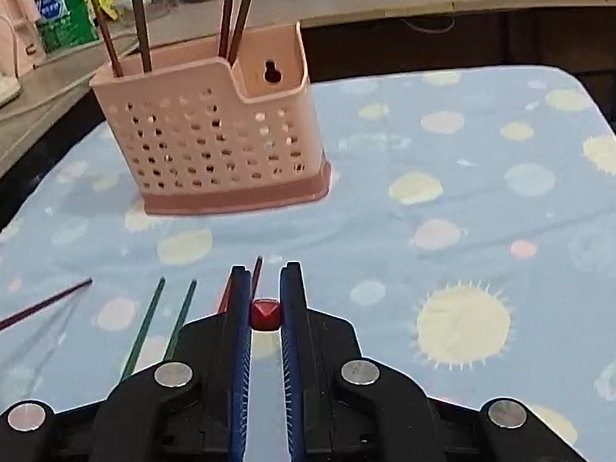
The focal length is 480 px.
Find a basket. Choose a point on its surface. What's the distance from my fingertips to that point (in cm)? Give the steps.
Where the fingertips would meet: at (272, 295), depth ≈ 12.9 cm
Basket: at (211, 135), depth ≈ 39.6 cm
Forward = object depth - fingertip depth = 39.6 - 12.9 = 26.7 cm
Right of the fingertips ≈ -4.9 cm
Down from the fingertips ≈ -6.0 cm
Distance = √(forward² + right² + down²) = √(26.7² + (-4.9)² + (-6.0)²) = 27.8 cm
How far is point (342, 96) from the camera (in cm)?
57.2
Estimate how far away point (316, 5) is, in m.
0.821
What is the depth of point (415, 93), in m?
0.534
